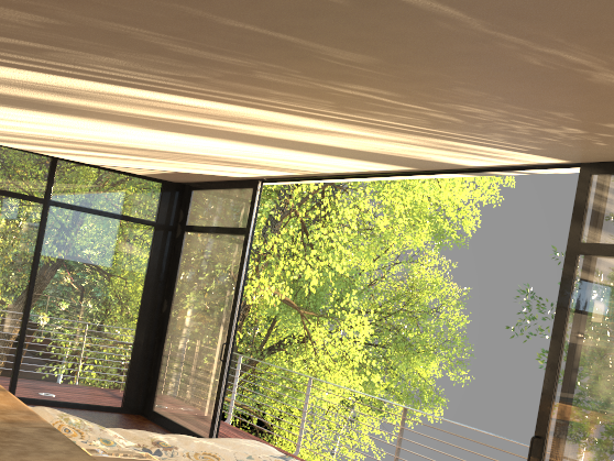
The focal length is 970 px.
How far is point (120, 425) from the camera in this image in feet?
30.7

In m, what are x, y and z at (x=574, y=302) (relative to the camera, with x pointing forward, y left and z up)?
(5.05, -1.41, -0.38)

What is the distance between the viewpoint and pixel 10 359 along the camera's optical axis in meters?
9.62

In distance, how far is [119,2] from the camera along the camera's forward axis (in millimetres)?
1874

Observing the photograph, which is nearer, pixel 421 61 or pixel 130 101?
pixel 421 61

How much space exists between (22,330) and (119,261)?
3.90ft

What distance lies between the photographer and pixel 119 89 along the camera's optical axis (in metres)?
3.13

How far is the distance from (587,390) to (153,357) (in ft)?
20.6

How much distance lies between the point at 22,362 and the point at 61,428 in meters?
5.16

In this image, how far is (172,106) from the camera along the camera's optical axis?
350 cm

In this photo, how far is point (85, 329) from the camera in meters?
9.96

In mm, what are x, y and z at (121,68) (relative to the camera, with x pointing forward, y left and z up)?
(2689, 501, 437)

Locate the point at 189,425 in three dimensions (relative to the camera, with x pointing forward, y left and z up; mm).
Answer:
(9096, 1102, -1831)

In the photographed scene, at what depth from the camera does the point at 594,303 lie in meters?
4.93

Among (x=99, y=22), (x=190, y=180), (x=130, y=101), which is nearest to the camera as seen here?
(x=99, y=22)

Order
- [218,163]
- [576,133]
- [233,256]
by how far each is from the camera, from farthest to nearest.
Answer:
[233,256] → [218,163] → [576,133]

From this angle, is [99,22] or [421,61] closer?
[99,22]

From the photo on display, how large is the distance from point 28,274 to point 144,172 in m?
2.05

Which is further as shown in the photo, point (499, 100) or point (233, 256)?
point (233, 256)

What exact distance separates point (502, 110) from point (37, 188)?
7319 mm

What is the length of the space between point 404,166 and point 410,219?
1234cm

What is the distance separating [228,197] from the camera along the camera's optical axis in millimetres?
9309

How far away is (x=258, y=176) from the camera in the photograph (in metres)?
8.34
